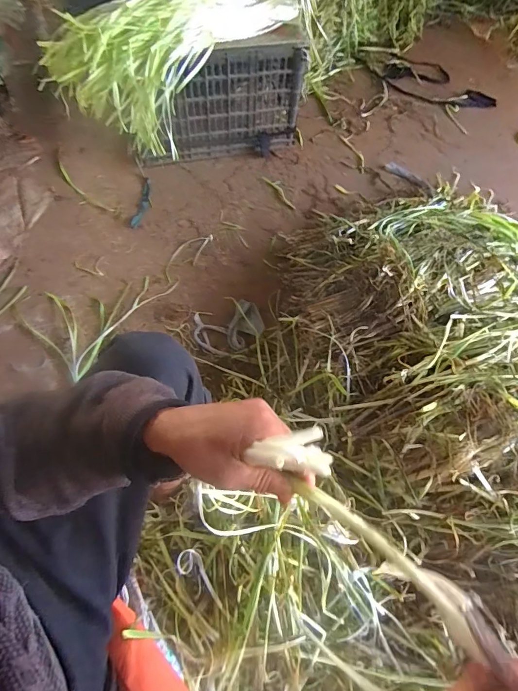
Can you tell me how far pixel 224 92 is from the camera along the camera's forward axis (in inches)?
42.05

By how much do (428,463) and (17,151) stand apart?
1397mm

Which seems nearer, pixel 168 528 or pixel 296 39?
pixel 168 528

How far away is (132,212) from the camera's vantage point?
1.109 m

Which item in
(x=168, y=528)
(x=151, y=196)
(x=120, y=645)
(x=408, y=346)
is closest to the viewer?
(x=120, y=645)

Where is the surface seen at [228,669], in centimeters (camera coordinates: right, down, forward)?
(-4.5, 47.0, 55.8)

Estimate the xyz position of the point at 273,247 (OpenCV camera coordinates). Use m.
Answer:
(0.041, -0.274, 1.075)

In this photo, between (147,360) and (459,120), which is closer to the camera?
(147,360)

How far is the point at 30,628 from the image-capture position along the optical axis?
1.216 feet

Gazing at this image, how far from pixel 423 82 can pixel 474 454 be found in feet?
4.974

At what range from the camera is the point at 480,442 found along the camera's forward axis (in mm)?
644

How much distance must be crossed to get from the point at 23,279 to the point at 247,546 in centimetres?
86.3

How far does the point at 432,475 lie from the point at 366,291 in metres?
0.393

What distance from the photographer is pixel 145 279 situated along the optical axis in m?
0.995

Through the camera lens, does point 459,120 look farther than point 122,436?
Yes

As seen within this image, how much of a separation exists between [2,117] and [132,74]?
47.7 centimetres

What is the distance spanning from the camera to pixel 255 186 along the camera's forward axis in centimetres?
116.9

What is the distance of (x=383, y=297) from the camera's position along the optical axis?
82.1 centimetres

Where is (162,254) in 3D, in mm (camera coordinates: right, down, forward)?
(-263, -248, 1045)

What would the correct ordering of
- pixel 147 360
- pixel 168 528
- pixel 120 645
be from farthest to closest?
pixel 168 528 → pixel 120 645 → pixel 147 360

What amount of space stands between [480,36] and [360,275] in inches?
64.39

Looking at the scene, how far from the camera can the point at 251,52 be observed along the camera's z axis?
1030 millimetres

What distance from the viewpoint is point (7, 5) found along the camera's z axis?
3.756ft
